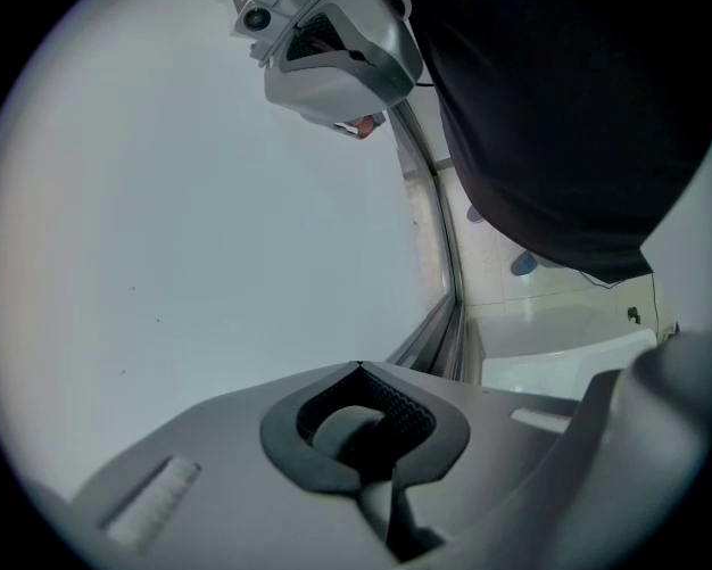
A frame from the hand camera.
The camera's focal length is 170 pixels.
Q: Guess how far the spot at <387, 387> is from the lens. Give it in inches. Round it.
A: That's 3 inches.
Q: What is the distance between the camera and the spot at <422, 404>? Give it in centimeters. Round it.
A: 6 centimeters, roughly.
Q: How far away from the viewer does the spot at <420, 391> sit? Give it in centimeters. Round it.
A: About 7 centimeters from the camera.
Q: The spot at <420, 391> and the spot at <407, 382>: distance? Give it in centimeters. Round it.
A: Best guess: 1 centimeter.
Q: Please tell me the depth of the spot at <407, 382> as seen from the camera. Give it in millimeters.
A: About 79 millimeters from the camera.
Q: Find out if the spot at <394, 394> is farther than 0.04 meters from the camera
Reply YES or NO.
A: YES
